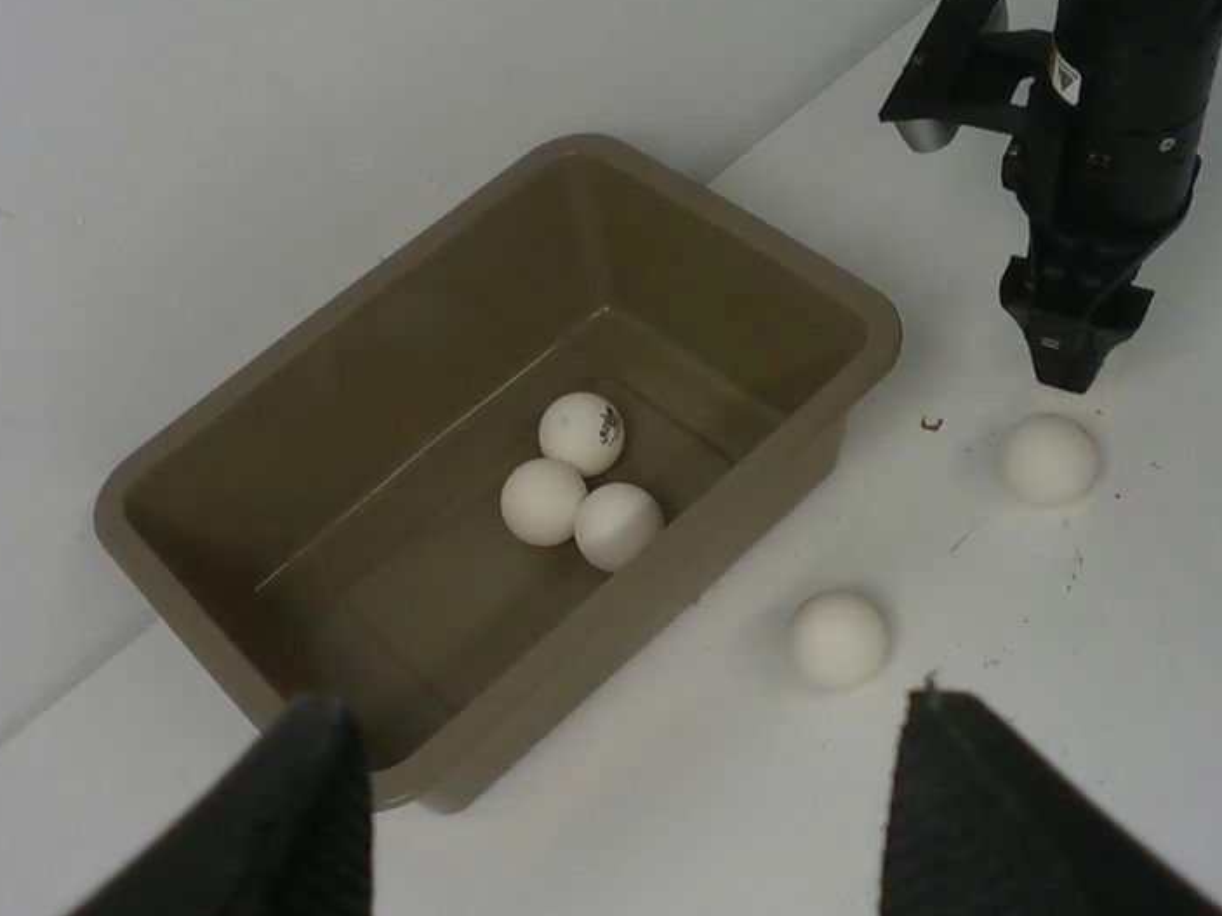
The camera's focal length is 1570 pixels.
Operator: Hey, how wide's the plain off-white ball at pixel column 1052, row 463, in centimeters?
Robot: 4.0 centimeters
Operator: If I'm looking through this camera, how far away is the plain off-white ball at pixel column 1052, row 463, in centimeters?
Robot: 65.5 centimeters
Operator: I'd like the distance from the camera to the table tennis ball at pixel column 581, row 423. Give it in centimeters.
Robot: 71.2 centimeters
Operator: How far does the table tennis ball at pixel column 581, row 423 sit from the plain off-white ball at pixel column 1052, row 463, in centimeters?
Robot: 20.6 centimeters
